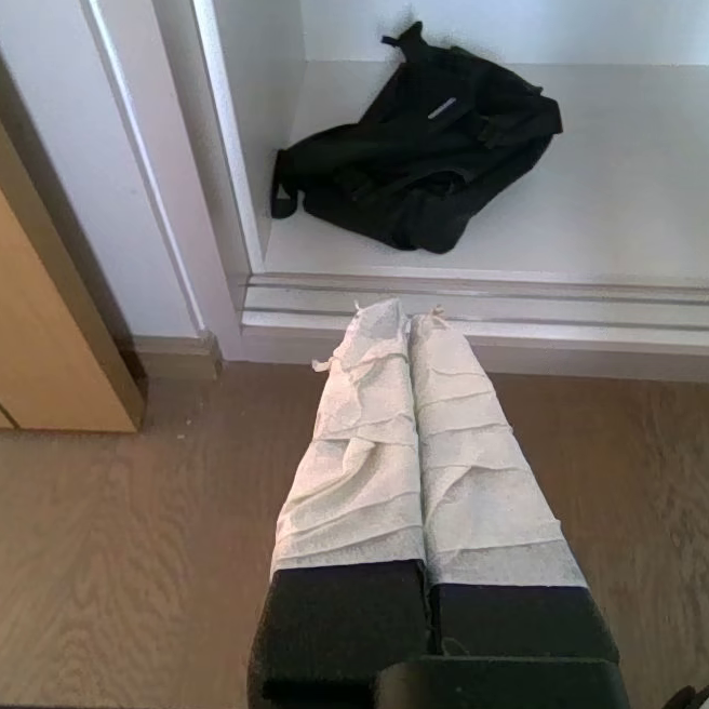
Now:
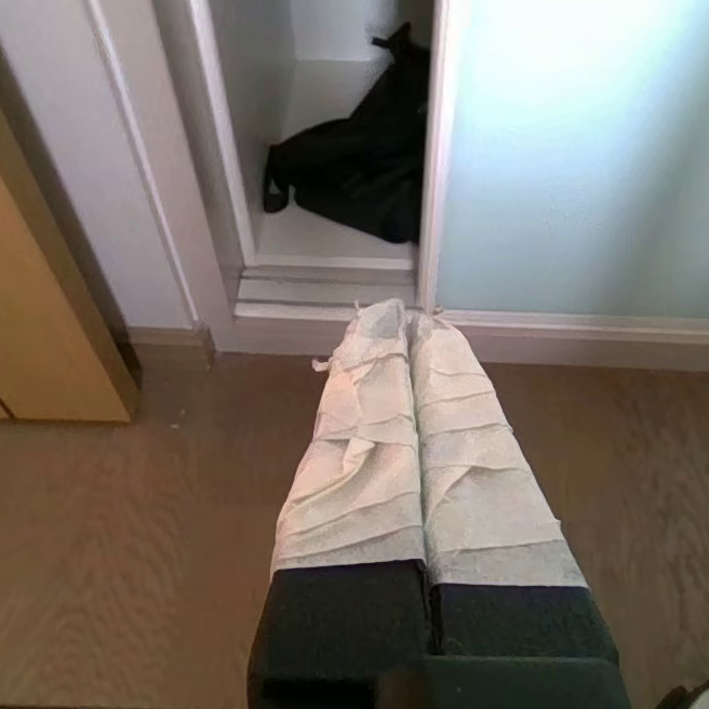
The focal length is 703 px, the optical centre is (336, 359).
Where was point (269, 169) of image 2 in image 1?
[277, 174]
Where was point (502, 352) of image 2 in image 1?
[511, 363]
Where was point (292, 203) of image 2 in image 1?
[300, 210]
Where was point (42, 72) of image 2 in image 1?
[44, 82]
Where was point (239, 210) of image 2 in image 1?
[246, 216]
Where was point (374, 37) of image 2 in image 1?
[384, 35]
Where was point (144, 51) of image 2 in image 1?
[148, 60]
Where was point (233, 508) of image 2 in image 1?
[239, 522]
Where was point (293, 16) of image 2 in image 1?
[302, 17]
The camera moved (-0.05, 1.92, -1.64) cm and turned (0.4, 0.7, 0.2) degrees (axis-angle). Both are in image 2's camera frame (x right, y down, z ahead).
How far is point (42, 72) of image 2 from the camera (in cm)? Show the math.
In image 1: (44, 82)
Lens distortion: small
Without the rotation = (44, 82) rotated by (-0.4, -0.7, -0.2) degrees = (34, 87)
Shift in y = 87 - 72 = 15 px
Pixels from centre = 87 - 359 = -272 px
Depth = (focal length · move down - pixels from centre · move ahead) / shift = (703 · 1.92 - (-272) · (-1.64)) / 15 = (1349.76 - 446.08) / 15 = 903.68 / 15 = 60.2 cm
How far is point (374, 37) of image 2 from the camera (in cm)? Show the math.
In image 1: (384, 35)
Lens distortion: small
Without the rotation = (384, 35) rotated by (-0.4, -0.7, -0.2) degrees = (374, 41)
Shift in y = 41 - 37 = 4 px, too small to triangulate
Depth ≈ 119.4 cm
